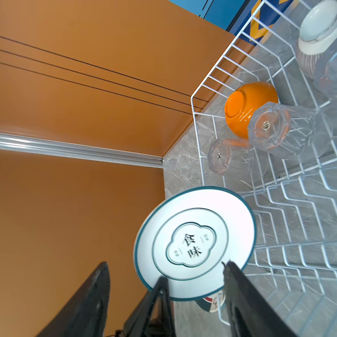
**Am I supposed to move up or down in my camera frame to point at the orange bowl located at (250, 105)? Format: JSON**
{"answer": "up"}

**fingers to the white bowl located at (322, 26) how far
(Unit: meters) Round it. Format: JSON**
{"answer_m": 0.35}

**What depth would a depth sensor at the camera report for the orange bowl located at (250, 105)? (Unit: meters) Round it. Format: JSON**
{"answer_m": 0.36}

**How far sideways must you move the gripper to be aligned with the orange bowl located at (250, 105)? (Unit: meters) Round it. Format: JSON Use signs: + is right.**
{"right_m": 0.17}

